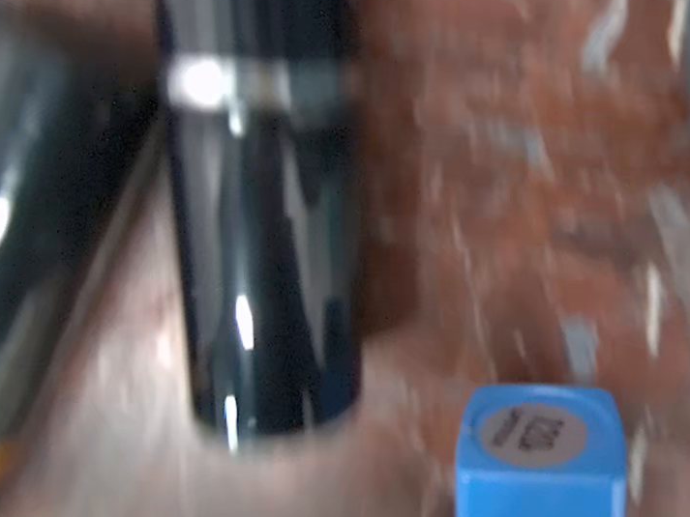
(1) Tell me the distance between pixel (480, 80) and pixel (201, 403). In cm, please. Tell me briefly.
Solution: Close to 4.8cm.
(2) How far back from the lens is pixel (357, 263), in cm? Tell me briefly.
Solution: Depth: 8.0cm.
(3) What is the depth value of pixel (426, 491), in cm? Answer in a sentence.
Solution: The camera is 10.1cm from pixel (426, 491).
